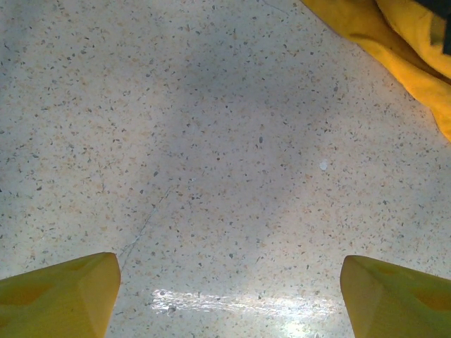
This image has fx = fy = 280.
(1) If the gripper moves 40 cm in the direction it points, is it still short of the yellow cloth at column 397, row 31, or not? True or false?
Solution: False.
(2) Gripper-to-yellow cloth at column 397, row 31 alignment offset, please. Answer in centimetres.
Solution: 14.7 cm to the right, then 7.2 cm up.
